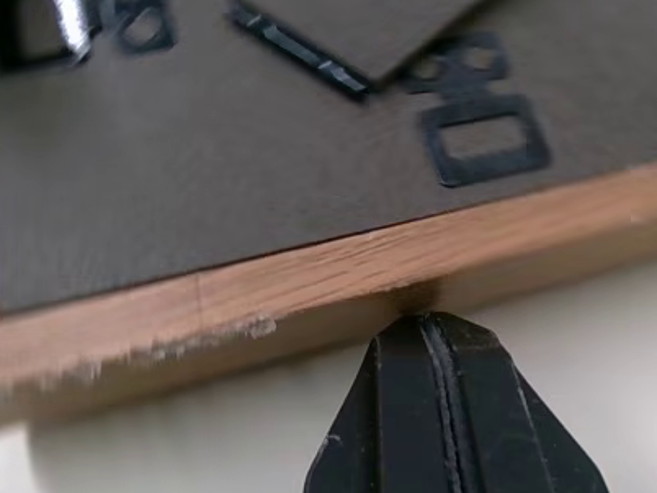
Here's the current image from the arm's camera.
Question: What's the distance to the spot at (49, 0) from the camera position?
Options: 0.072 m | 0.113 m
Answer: 0.113 m

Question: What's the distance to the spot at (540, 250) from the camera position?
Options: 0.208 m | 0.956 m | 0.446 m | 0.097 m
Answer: 0.097 m

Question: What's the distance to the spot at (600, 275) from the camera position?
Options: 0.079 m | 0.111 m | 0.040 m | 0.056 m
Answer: 0.111 m

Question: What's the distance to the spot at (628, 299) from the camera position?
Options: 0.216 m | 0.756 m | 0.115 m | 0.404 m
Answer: 0.115 m

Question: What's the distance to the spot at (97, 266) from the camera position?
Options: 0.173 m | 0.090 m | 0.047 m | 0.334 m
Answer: 0.090 m

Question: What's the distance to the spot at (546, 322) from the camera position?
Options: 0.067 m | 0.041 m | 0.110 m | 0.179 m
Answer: 0.110 m

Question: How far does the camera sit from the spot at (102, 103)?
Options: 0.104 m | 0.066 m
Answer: 0.104 m

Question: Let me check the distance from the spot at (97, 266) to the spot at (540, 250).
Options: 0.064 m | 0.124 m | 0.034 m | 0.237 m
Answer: 0.064 m

